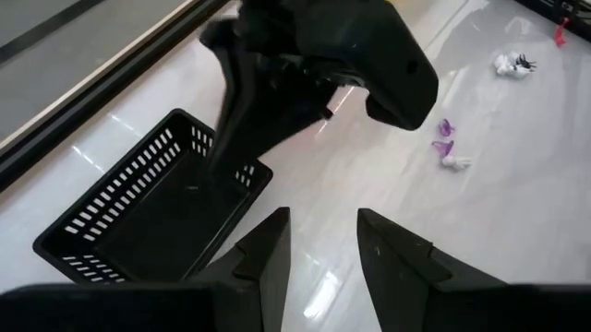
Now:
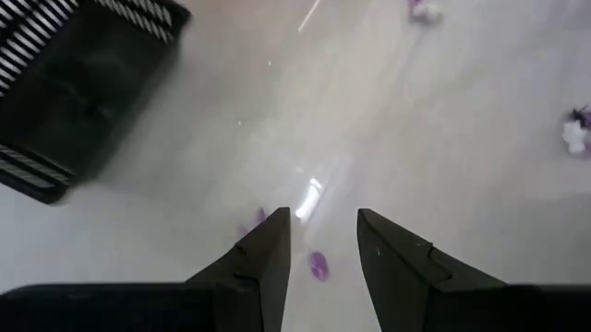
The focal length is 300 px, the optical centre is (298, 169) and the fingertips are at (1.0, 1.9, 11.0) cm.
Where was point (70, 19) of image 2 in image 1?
[173, 163]
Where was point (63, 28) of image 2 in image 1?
[166, 169]
